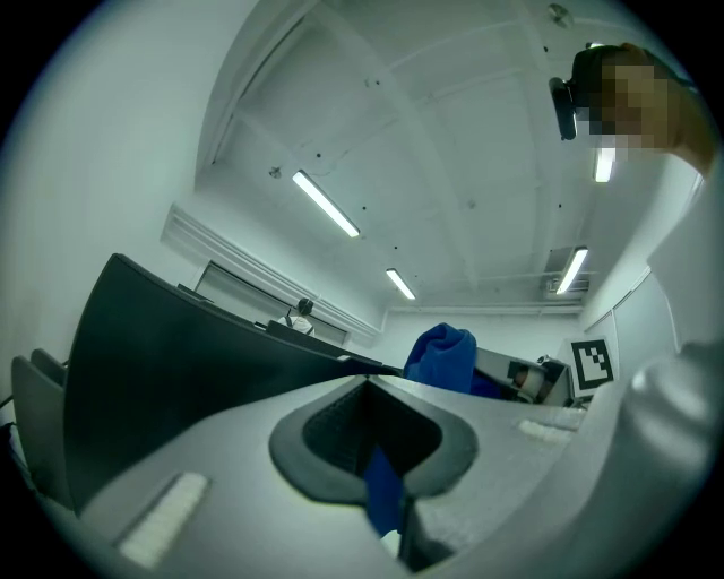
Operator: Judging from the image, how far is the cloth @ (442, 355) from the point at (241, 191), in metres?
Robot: 3.56
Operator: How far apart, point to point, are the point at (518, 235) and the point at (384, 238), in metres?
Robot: 2.35
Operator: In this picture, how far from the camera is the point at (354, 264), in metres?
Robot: 4.04
